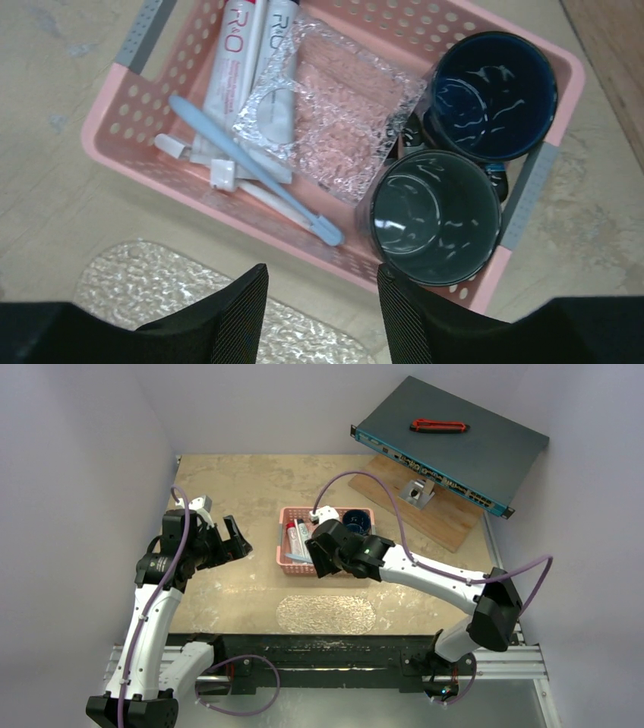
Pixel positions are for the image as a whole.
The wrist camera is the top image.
Input: Is the blue mug @ [490, 92] more than 40 mm in width? Reply YES or NO.
Output: YES
Input: Depth reading at the dark mug @ [434, 216] (mm)? Just the number.
Output: 289
